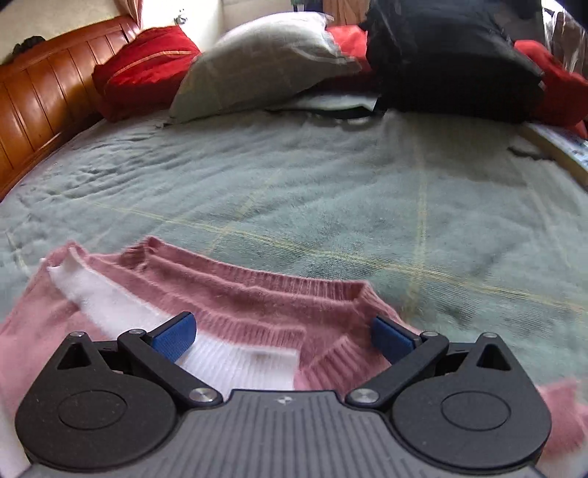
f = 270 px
**Question:** Report the depth value at pixel (254, 268).
**Answer:** I'd say 0.199 m.

**Question:** Report the depth value at pixel (295, 299).
**Answer:** I'd say 0.167 m.

**Question:** Report the depth value at pixel (515, 265).
**Answer:** I'd say 0.160 m.

**Question:** Report the depth value at pixel (163, 282).
**Answer:** I'd say 0.191 m.

**Question:** Report the depth value at pixel (268, 268).
**Answer:** I'd say 0.197 m.

**Question:** Report the depth value at pixel (128, 233).
**Answer:** I'd say 0.262 m.

